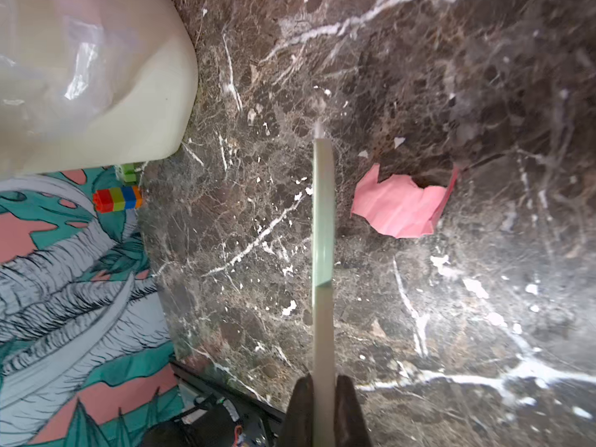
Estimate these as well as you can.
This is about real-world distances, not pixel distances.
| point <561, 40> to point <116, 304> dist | 0.798 meters |
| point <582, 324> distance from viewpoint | 0.128 meters |
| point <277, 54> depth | 0.246 meters |
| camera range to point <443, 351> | 0.186 meters |
